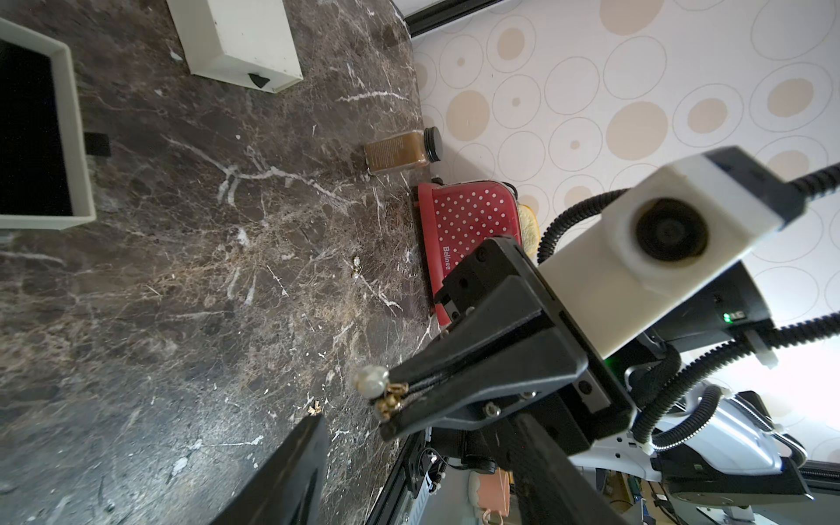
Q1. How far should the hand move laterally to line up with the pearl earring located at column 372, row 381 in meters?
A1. Left by 0.014 meters

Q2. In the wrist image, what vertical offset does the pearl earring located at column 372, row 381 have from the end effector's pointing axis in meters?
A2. Up by 0.015 meters

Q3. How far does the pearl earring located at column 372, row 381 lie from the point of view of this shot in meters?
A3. Approx. 0.093 meters

